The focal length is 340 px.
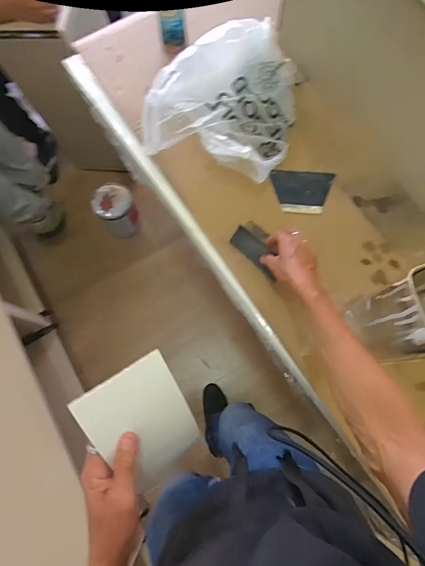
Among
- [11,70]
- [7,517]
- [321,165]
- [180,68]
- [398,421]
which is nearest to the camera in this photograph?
[398,421]

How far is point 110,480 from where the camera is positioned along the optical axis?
342mm

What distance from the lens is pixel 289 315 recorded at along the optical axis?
0.631 m

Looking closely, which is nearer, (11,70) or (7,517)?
(7,517)

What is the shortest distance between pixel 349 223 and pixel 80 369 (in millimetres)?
1184

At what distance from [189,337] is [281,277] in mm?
895

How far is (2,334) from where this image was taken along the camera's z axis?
0.918 m

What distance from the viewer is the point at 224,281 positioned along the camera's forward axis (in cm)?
66.4

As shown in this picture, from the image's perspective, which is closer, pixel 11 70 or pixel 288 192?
pixel 288 192

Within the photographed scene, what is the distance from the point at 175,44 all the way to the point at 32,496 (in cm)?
120.2

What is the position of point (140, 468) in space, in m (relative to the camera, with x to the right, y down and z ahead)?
(-0.083, 0.214, 0.389)

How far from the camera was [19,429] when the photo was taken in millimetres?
904

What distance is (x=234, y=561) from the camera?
30.2 centimetres

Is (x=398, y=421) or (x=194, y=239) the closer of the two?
(x=398, y=421)

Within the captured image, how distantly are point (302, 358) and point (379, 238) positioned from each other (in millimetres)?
293

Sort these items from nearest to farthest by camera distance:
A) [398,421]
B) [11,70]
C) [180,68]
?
1. [398,421]
2. [180,68]
3. [11,70]

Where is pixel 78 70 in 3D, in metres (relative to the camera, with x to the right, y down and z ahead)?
(-0.311, -0.493, 0.785)

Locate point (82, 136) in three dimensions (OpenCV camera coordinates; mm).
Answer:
(-632, -713, 1643)

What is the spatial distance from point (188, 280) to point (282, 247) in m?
0.832

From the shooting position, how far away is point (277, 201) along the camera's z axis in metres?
0.709

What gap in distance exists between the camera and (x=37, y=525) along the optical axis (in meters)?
0.869

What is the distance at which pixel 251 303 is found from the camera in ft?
2.121

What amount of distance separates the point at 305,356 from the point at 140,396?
1.152ft
